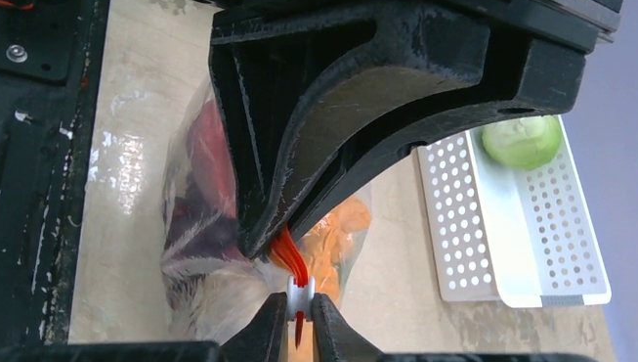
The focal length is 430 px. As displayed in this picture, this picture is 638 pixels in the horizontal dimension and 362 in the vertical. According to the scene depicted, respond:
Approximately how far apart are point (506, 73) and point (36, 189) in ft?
1.064

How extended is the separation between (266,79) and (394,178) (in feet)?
1.244

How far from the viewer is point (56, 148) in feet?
1.036

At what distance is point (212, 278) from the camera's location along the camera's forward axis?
22.3cm

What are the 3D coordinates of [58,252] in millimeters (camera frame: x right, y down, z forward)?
(-186, 51, 294)

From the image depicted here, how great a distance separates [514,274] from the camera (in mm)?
547

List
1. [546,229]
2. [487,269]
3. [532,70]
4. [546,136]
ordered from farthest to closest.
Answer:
[546,229], [546,136], [487,269], [532,70]

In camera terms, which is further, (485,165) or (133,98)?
(485,165)

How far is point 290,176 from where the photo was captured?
120 mm

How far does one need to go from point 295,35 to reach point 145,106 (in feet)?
1.020

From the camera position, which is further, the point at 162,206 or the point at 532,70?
the point at 162,206

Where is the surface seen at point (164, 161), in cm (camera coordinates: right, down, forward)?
(-13.3, -1.6, 36.1)

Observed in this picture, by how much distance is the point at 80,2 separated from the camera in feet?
1.198

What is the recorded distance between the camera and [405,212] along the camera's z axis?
48.7 cm

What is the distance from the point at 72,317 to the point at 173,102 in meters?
0.197

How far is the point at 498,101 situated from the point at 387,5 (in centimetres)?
3.3

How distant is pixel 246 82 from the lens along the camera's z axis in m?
0.132

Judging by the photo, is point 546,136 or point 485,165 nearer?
point 546,136

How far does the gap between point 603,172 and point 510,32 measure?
0.736 m

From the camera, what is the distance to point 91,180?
12.78 inches

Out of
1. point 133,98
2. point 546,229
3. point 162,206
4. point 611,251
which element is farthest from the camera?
point 611,251

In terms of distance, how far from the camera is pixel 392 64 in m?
0.069

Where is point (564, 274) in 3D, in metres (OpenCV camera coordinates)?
(0.313, 0.120, 0.544)
